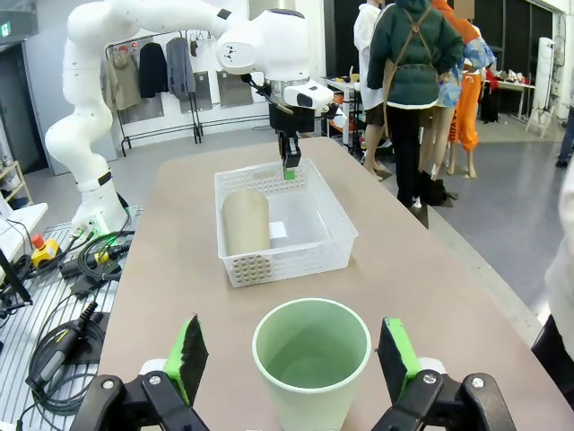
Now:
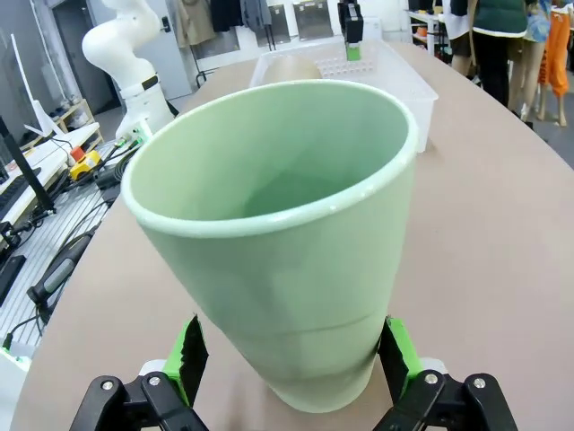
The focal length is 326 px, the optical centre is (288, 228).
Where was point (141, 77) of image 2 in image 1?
[97, 173]
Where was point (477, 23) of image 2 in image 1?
[391, 98]
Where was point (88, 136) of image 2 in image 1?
[39, 218]
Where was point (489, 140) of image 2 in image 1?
[395, 249]
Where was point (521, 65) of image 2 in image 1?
[432, 129]
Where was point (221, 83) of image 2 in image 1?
[171, 185]
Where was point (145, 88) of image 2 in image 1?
[101, 184]
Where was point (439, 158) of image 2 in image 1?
[358, 271]
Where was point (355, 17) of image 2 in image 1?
[295, 151]
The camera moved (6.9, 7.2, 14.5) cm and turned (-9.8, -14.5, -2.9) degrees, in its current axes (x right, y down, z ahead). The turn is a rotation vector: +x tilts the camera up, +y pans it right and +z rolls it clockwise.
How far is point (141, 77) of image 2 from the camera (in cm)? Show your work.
In image 1: (97, 173)
Lens distortion: too large to triangulate
Estimated depth ≈ 72.5 cm
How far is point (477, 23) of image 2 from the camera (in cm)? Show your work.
In image 1: (391, 98)
Lens distortion: too large to triangulate
Estimated depth ≈ 127.5 cm
